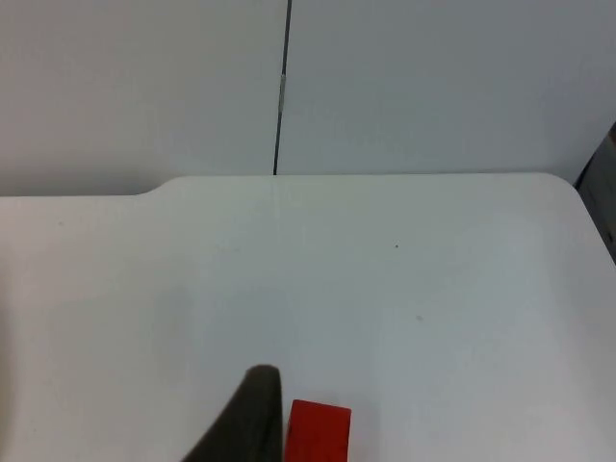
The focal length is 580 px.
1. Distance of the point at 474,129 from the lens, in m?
Approximately 0.675 m.
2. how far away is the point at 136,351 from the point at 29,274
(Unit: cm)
Roughly 14.1 cm in a straight line.
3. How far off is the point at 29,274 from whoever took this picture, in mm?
The camera is 583 mm from the point at 29,274.
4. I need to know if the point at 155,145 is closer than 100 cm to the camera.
yes
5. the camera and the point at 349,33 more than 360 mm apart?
yes
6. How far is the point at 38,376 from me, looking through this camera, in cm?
The camera is 51.8 cm from the point at 38,376.
